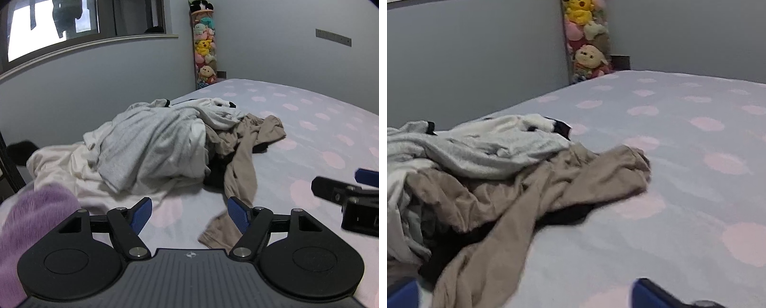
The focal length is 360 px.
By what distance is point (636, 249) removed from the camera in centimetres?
34.7

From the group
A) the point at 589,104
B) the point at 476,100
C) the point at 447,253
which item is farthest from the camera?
the point at 476,100

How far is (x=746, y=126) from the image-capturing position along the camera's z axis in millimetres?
650

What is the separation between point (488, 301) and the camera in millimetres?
283

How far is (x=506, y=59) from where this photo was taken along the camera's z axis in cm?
181.1

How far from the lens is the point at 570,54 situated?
215.7 centimetres

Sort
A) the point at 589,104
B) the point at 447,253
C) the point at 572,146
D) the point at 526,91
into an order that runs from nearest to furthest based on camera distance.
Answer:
1. the point at 447,253
2. the point at 572,146
3. the point at 589,104
4. the point at 526,91

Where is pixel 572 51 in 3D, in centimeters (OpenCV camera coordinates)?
(-1.5, -62.4, 212.8)

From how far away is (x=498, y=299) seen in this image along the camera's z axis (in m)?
0.287

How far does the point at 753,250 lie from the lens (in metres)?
0.323

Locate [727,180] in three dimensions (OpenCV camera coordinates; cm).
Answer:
(20.6, 3.1, 45.8)

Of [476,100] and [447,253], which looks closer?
[447,253]

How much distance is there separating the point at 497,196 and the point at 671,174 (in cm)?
24.0

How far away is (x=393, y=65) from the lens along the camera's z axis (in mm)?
1322

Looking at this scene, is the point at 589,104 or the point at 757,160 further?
the point at 589,104

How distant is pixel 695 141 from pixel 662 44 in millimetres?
1489

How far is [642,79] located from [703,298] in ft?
2.973

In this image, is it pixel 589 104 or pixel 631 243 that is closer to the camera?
pixel 631 243

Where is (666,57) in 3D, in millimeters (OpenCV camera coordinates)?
(509, -547, 1943)

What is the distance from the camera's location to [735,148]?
0.559 meters

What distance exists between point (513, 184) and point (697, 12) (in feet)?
5.570

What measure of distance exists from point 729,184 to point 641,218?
14.5cm

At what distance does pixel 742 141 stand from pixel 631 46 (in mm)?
1596
